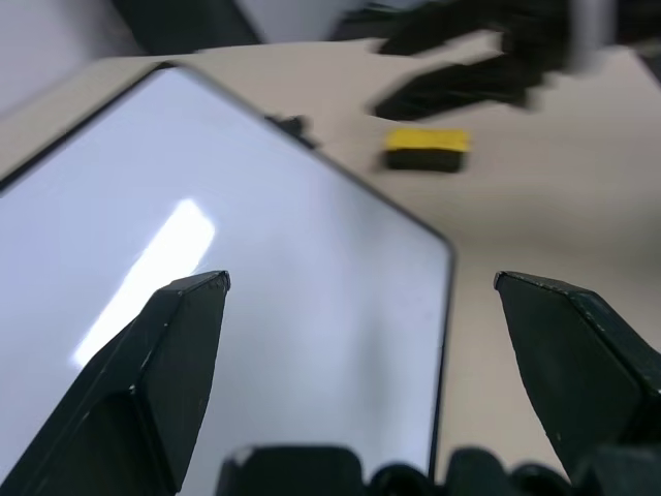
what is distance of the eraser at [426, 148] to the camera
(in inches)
12.6 inches.

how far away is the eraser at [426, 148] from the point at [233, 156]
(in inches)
Best guess: 6.6 inches.

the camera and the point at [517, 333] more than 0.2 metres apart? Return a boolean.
false

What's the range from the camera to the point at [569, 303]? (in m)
About 0.074 metres.

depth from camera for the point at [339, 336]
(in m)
Approximately 0.188 metres.

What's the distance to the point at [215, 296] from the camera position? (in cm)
It's 9.5 centimetres away.

